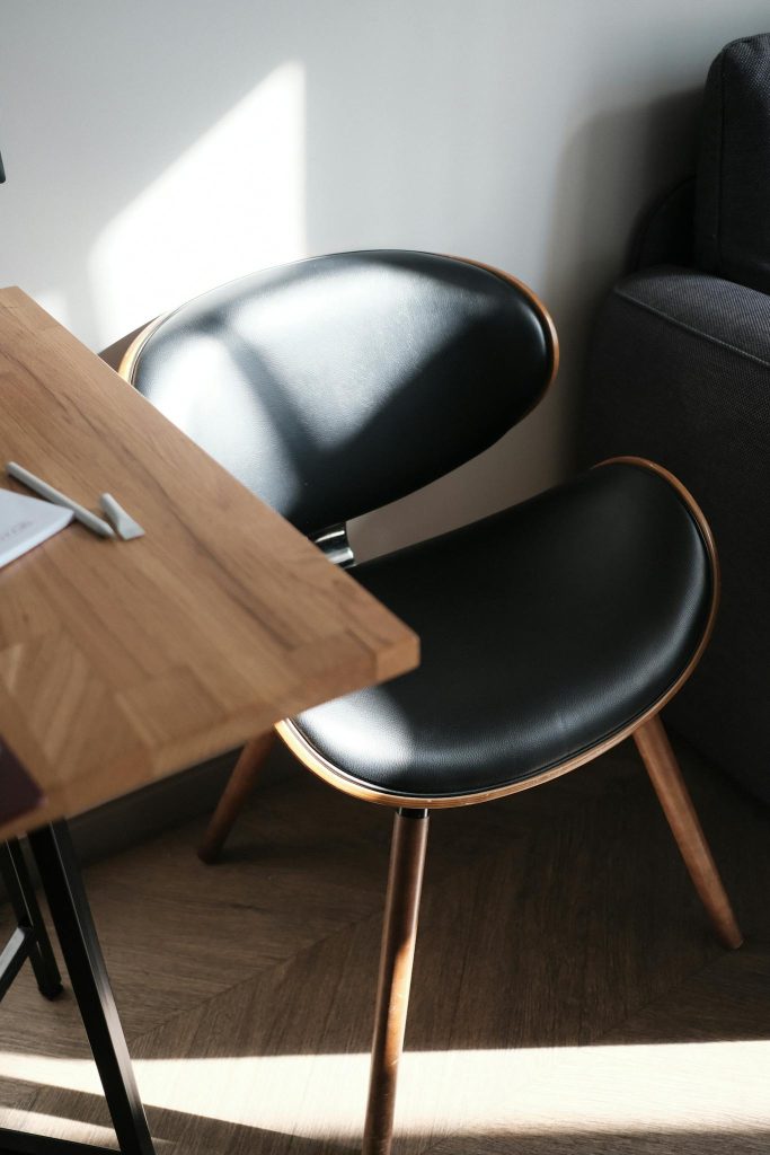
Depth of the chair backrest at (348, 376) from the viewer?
1.72 metres
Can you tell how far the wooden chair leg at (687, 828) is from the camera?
1.75 metres
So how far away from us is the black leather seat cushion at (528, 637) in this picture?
1.63 metres
